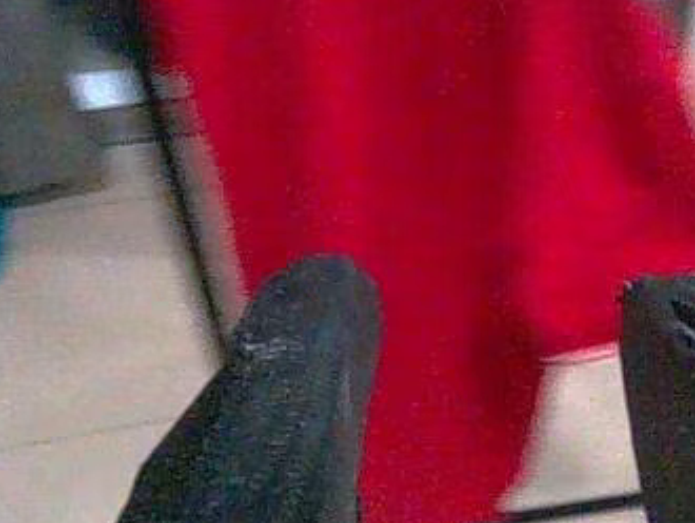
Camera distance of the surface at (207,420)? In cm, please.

7.0 cm.

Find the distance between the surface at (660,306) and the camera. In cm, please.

8.1 cm.

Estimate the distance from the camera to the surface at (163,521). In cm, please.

6.2 cm.

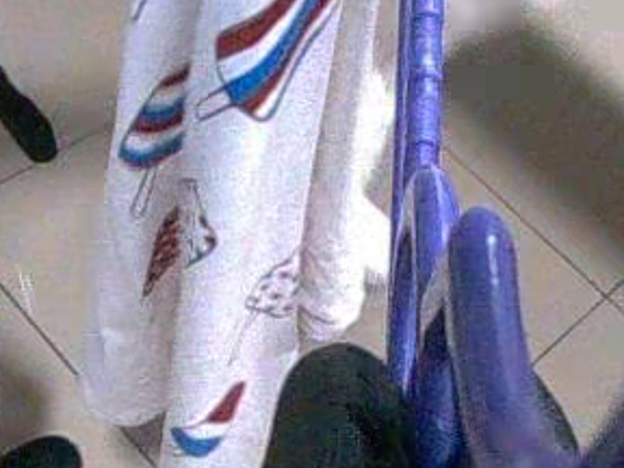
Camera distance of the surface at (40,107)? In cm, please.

102.4 cm.

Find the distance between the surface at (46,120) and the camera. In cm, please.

99.1 cm.

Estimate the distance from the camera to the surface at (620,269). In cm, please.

101.0 cm.

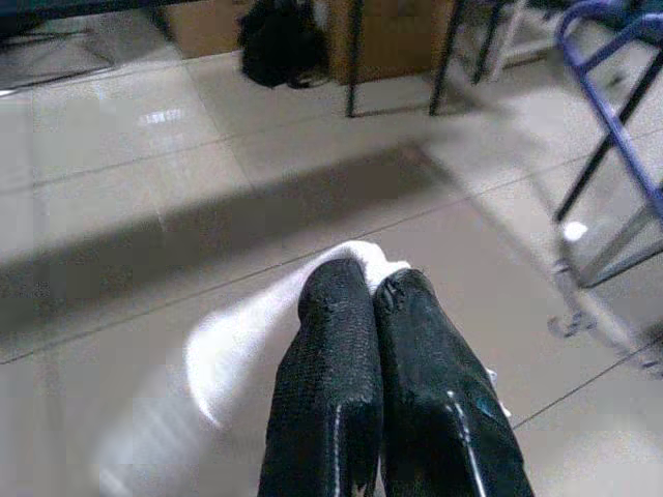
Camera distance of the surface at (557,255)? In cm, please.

106.4 cm.

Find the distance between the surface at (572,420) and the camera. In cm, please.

81.1 cm.

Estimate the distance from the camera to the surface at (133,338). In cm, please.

83.7 cm.

